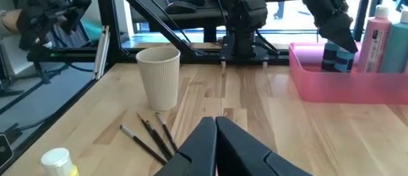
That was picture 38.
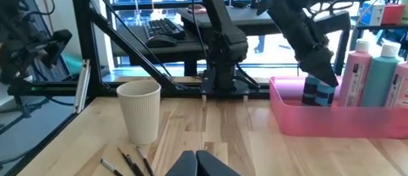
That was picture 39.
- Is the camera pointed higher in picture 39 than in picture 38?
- Yes.
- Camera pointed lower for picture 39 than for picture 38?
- No.
